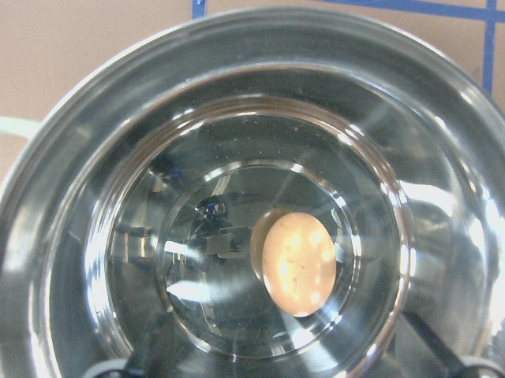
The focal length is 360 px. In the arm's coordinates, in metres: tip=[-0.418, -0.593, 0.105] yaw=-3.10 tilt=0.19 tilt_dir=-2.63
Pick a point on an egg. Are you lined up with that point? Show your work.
Egg: pixel (298, 263)
Spot straight below the gripper: (253, 275)
Gap right in the picture ≈ 0.021 m
Gap up in the picture ≈ 0.015 m
Picture right, in the arm's axes = (cos(yaw), sin(yaw)) = (cos(-3.10), sin(-3.10)) = (-0.999, -0.042)
Picture up, in the arm's axes = (-sin(yaw), cos(yaw)) = (0.042, -0.999)
Move = gap right × picture right + gap up × picture up = 0.021 × (-0.999, -0.042) + 0.015 × (0.042, -0.999) = (-0.020, -0.016) m
New position = tip + move = (-0.418, -0.593) + (-0.020, -0.016) = (-0.438, -0.609) m
Distance to move = √((-0.020)² + (-0.016)²) = 0.026 m
Lined up (within 0.02 m)? 0.026 ≥ 0.02, so no
